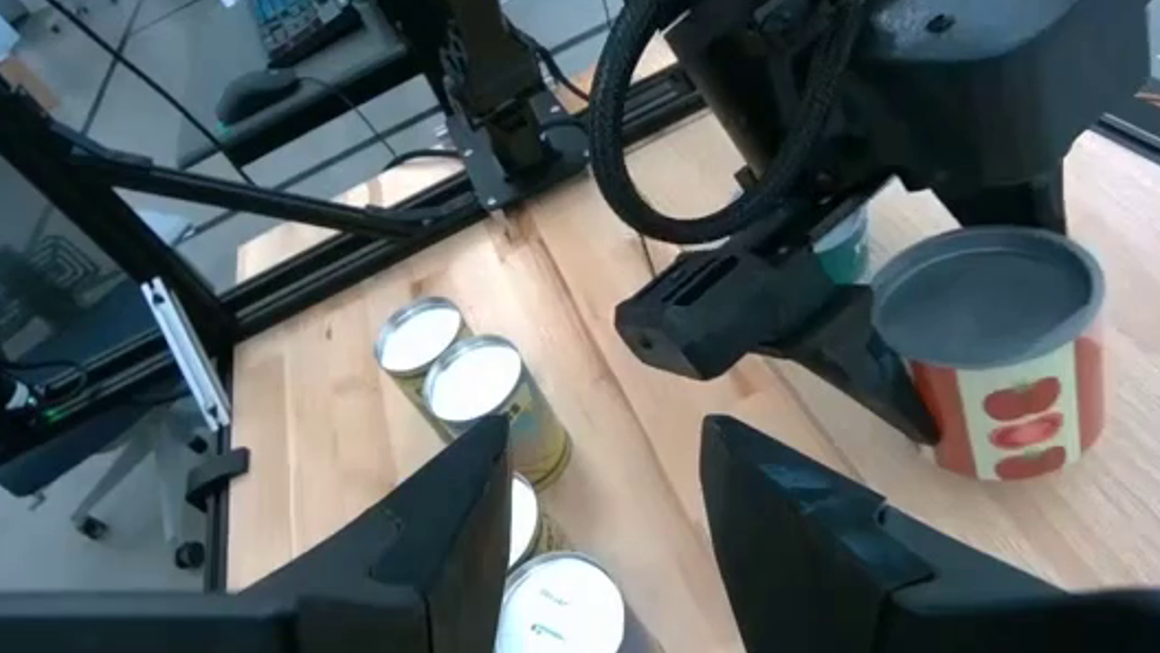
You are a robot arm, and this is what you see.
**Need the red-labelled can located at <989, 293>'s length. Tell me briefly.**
In real life, the red-labelled can located at <989, 293> is about 8.5 cm long.

